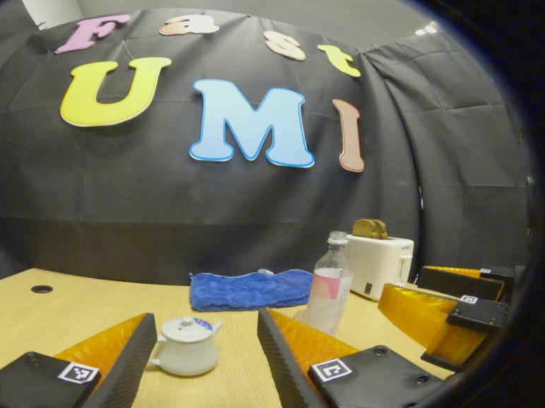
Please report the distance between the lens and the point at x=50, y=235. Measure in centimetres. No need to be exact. 39 centimetres.
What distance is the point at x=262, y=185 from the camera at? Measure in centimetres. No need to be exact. 65 centimetres.
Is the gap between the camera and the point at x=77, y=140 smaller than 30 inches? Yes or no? Yes.
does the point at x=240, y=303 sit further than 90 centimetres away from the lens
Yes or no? No.
